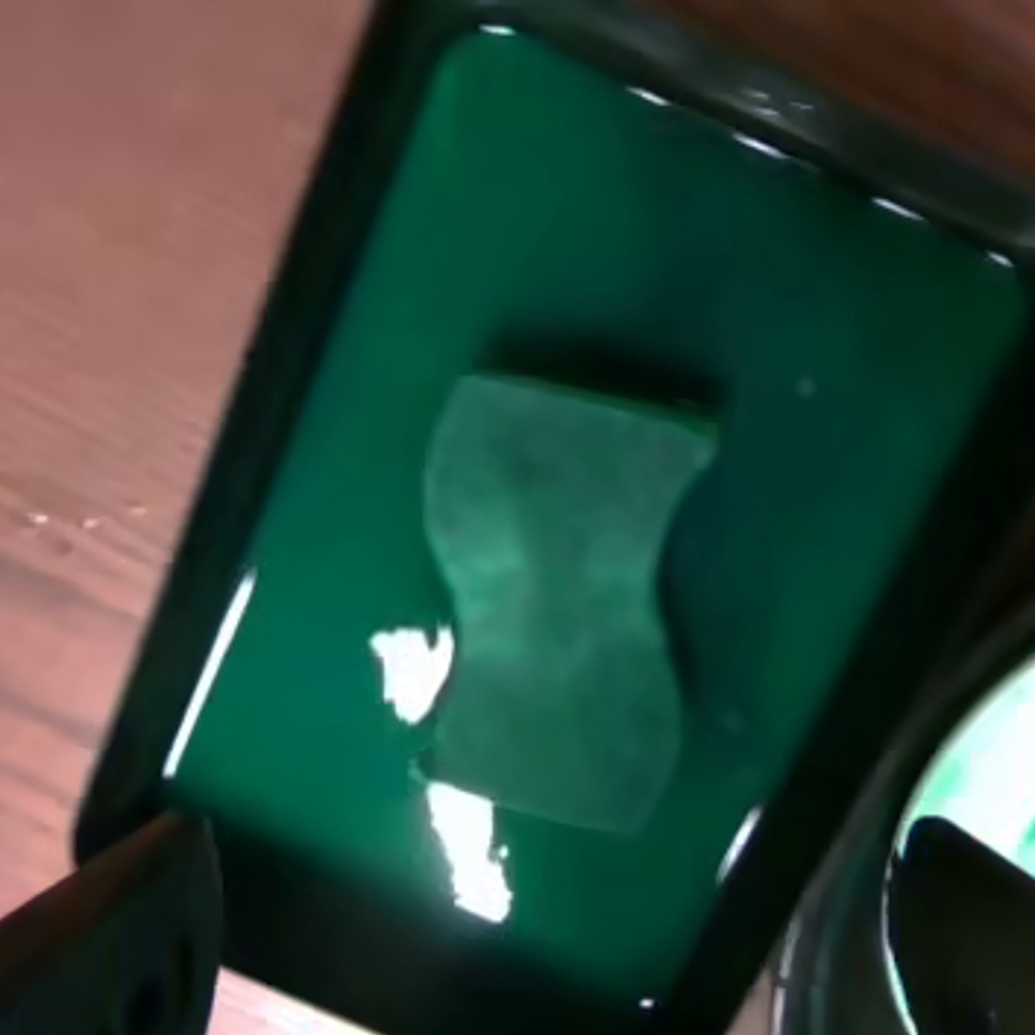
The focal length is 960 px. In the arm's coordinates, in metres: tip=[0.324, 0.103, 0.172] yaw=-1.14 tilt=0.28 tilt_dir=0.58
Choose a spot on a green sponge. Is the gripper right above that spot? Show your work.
Green sponge: pixel (564, 467)
Where the gripper would land: (576, 553)
Gap right in the picture ~ -0.003 m
Gap up in the picture ~ 0.022 m
Picture right, in the arm's axes = (cos(yaw), sin(yaw)) = (cos(-1.14), sin(-1.14)) = (0.418, -0.909)
Picture up, in the arm's axes = (-sin(yaw), cos(yaw)) = (0.909, 0.418)
Move = gap right * picture right + gap up * picture up = -0.003 * (0.418, -0.909) + 0.022 * (0.909, 0.418) = (0.019, 0.012) m
Goal = tip + move = (0.324, 0.103) + (0.019, 0.012) = (0.343, 0.115) m
Length of the move = sqrt(0.019**2 + 0.012**2) = 0.022 m
Lined up (within 0.02 m)? 0.022 >= 0.02, so no
